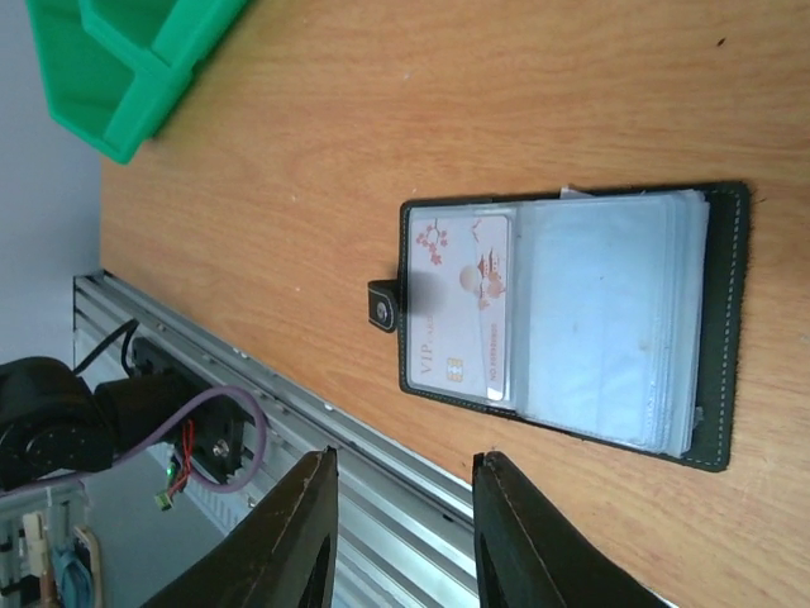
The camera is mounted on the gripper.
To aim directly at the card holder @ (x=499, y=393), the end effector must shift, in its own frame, down.
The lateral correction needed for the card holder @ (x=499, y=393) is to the right.
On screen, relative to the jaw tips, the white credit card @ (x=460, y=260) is higher.
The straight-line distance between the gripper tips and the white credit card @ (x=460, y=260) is 15.6 cm.
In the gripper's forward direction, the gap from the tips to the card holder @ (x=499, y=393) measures 11.8 cm.
